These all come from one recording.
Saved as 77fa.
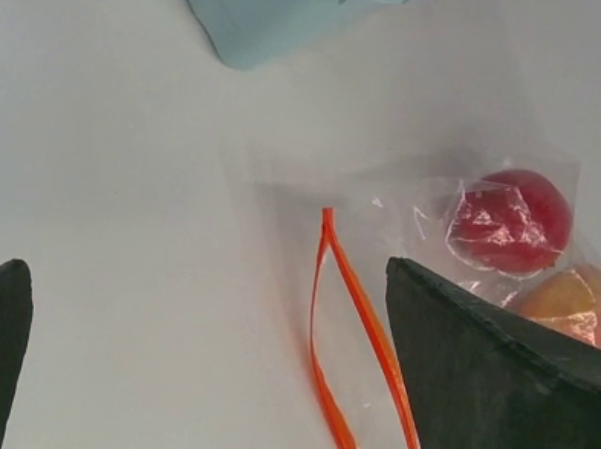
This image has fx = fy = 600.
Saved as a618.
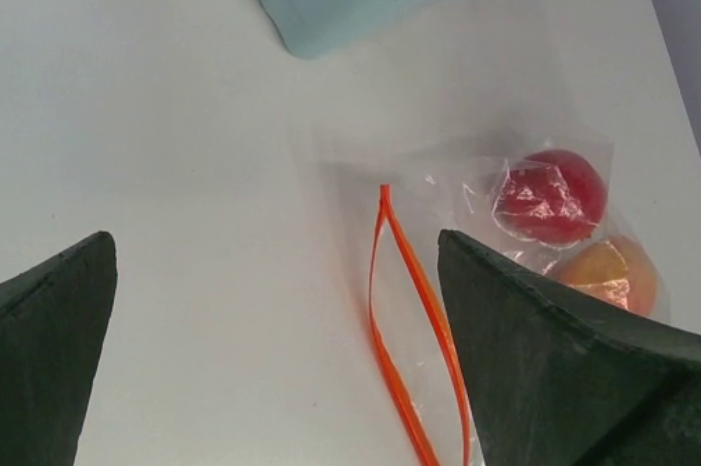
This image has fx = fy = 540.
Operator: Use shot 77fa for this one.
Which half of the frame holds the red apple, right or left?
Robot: right
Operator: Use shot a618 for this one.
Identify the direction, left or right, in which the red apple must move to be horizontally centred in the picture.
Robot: left
